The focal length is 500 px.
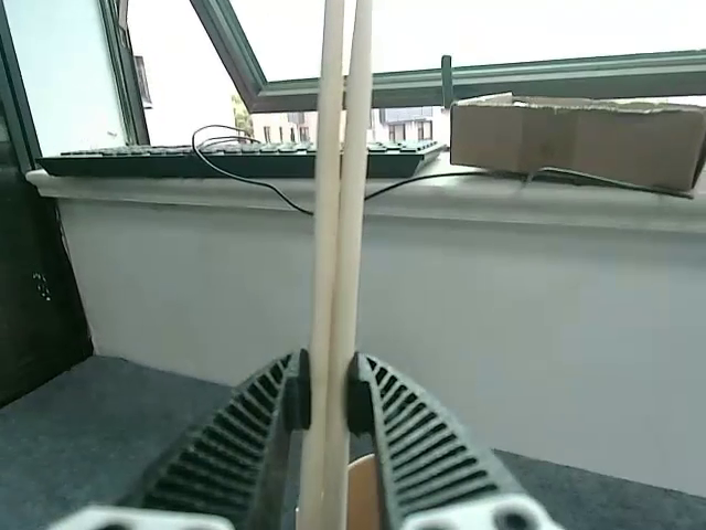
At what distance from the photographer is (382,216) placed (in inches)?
19.34

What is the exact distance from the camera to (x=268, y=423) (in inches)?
3.97

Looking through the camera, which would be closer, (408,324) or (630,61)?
(408,324)

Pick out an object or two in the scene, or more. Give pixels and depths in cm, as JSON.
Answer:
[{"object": "cardboard box", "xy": [574, 135], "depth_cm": 39.3}, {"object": "keyboard", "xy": [177, 166], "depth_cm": 57.7}, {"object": "sill", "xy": [530, 203], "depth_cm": 41.5}]

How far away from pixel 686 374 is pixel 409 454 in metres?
0.423

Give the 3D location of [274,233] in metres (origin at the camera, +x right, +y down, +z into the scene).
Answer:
(-0.101, -0.036, 0.557)

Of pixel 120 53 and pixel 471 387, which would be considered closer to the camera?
pixel 471 387

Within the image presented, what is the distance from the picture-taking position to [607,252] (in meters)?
0.412

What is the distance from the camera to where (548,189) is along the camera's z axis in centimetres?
40.9

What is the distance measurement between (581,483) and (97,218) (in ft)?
2.165

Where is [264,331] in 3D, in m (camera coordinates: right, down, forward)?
(-0.124, 0.082, 0.613)

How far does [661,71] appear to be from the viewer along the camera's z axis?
30.69 inches

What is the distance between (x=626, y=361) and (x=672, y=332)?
0.045m

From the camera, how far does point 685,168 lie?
36.1 centimetres

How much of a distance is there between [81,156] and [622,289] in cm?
64.0

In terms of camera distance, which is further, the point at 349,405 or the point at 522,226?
the point at 522,226

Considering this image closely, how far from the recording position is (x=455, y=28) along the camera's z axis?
0.852 meters

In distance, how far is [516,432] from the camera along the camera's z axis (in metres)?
0.502
